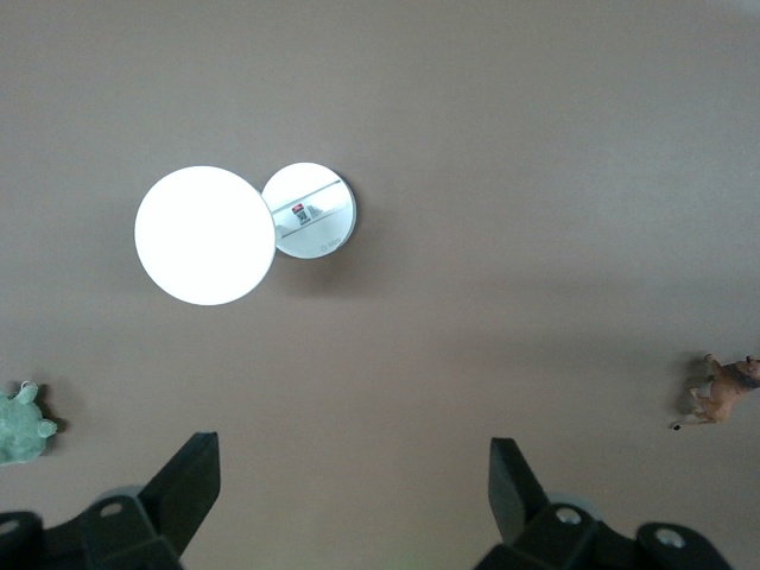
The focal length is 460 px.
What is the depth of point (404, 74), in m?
0.57
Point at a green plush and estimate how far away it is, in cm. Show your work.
Pixel: (25, 432)
Opposite edges: (28, 382), (28, 461)
Span in the image = 461 − 382 = 79 px
Physical span ≈ 11.3 cm
Depth = focal length × physical span ÷ span in the image = 460 × 11.3 ÷ 79 = 65.8 cm
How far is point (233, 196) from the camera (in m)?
0.39
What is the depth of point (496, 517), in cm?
14.1
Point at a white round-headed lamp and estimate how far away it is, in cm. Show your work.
Pixel: (204, 225)
Opposite edges: (134, 235), (274, 235)
Span in the image = 274 − 134 = 140 px
Physical span ≈ 11.6 cm
Depth = focal length × physical span ÷ span in the image = 460 × 11.6 ÷ 140 = 38.1 cm
